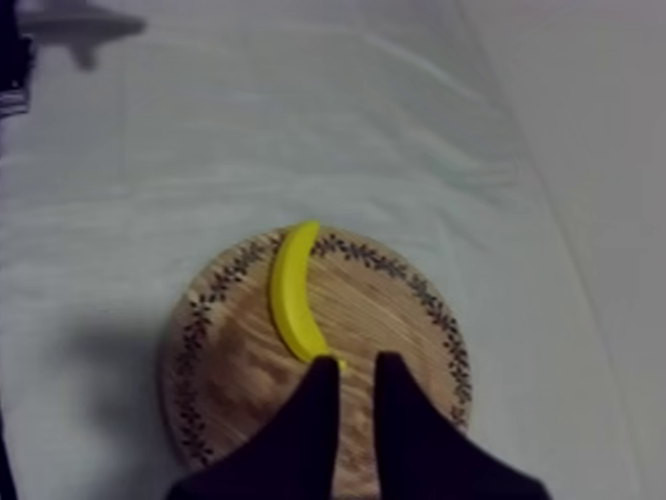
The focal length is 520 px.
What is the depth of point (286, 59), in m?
0.598
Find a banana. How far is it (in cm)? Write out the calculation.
Location: (295, 323)
Opposite edges: (291, 229), (303, 360)
Size in pixels = sqrt((303 - 291)**2 + (360 - 229)**2) = 132 px
True size ~ 12.2 cm
Distance = focal length * true size / size in pixels = 520 * 12.2 / 132 = 48.1 cm
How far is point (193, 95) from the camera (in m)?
0.528
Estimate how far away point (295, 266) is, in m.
0.464
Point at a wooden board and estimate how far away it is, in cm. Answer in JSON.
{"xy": [230, 369], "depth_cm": 44.0}
